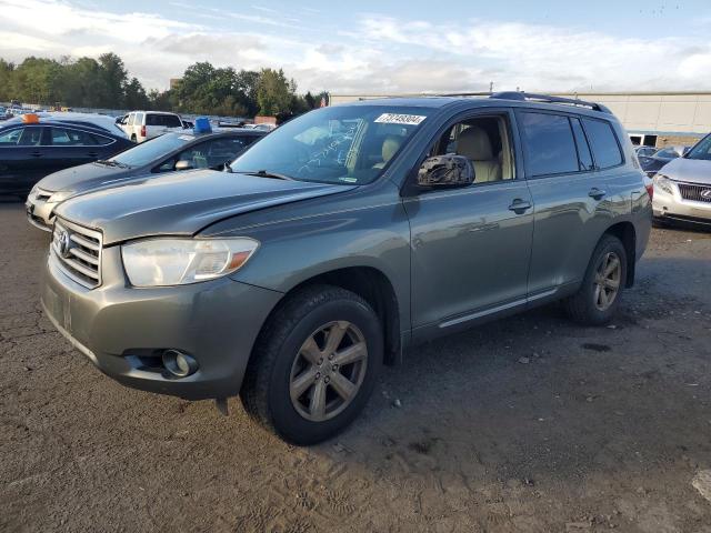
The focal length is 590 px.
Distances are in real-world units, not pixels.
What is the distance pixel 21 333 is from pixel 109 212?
2.12 meters

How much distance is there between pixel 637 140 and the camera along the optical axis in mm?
48031

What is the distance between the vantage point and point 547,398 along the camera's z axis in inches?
148

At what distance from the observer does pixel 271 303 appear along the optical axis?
107 inches

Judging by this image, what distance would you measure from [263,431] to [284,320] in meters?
0.78

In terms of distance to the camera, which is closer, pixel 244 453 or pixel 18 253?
pixel 244 453

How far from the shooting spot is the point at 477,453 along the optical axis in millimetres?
3088

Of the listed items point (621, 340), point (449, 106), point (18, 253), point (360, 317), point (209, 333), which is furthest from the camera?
point (18, 253)

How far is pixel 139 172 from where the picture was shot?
7.29 meters

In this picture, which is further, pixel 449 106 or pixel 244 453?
pixel 449 106

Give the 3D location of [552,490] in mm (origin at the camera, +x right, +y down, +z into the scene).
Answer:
(931, 1057, 2799)

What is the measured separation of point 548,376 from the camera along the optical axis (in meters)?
4.09

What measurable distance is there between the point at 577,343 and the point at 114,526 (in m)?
3.63

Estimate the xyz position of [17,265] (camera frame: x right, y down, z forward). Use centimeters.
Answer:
(-360, -1, 631)

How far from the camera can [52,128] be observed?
10789 mm

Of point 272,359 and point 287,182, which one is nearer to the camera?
point 272,359

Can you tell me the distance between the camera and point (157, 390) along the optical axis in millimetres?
2705

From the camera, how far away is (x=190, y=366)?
2.64 metres

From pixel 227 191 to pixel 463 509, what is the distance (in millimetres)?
1982

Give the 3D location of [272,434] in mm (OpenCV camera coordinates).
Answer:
(-425, 864, 3041)

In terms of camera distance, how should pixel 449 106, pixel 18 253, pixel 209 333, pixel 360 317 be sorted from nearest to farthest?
pixel 209 333
pixel 360 317
pixel 449 106
pixel 18 253

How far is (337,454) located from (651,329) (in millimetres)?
3459

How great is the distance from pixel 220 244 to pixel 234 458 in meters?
1.11
